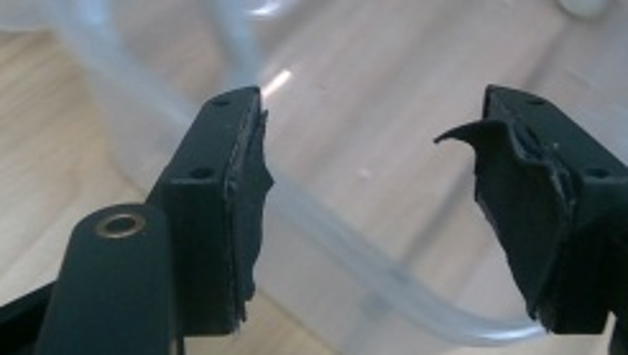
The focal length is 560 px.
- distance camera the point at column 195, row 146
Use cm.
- 9.0 centimeters
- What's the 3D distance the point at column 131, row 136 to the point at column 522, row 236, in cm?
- 16.6 centimeters
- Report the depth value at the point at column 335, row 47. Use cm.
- 30.0 centimeters
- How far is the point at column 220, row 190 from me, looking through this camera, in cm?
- 8.0 centimeters
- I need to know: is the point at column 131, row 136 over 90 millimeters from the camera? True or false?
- true
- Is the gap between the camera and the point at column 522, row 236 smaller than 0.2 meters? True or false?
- true
